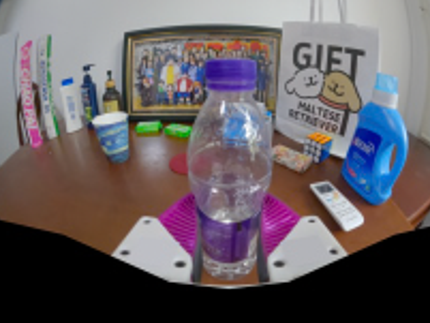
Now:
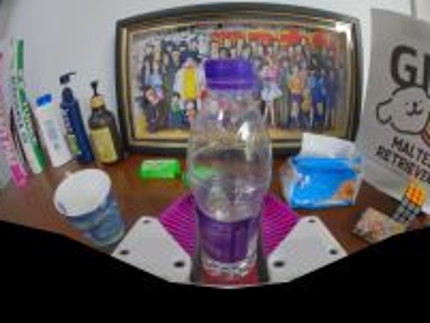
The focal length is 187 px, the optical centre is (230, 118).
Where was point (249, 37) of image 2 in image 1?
[207, 46]
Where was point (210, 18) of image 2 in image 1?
[185, 34]
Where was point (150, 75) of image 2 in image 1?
[145, 69]
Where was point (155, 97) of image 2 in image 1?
[147, 83]
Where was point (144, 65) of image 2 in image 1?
[141, 62]
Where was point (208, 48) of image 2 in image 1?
[182, 53]
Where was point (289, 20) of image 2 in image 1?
[235, 34]
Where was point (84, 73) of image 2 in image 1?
[94, 67]
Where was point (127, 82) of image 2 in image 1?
[130, 73]
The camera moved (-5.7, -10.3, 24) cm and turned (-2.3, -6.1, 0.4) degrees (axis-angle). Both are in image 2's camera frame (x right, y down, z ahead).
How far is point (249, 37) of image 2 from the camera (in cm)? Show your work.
In image 1: (207, 46)
Lens distortion: too large to triangulate
Estimated depth ≈ 38.1 cm
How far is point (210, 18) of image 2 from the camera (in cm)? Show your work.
In image 1: (185, 34)
Lens distortion: too large to triangulate
Estimated depth ≈ 36.7 cm
